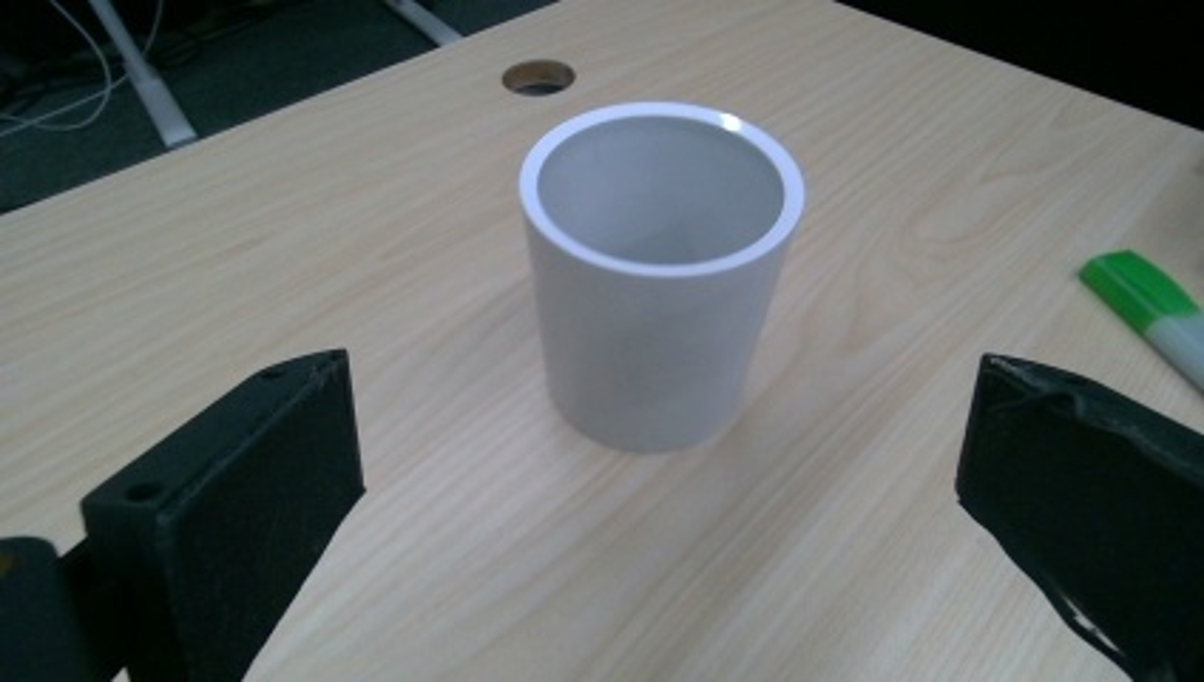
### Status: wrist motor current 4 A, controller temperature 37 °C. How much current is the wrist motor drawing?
The wrist motor is drawing 4 A.

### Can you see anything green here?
Yes, there is an object with a green end on the right.

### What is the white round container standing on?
A light wooden table

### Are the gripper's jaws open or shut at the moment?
They are open

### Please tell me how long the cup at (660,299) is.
around 4.9in

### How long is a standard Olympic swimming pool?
An Olympic swimming pool is 50 metres long.

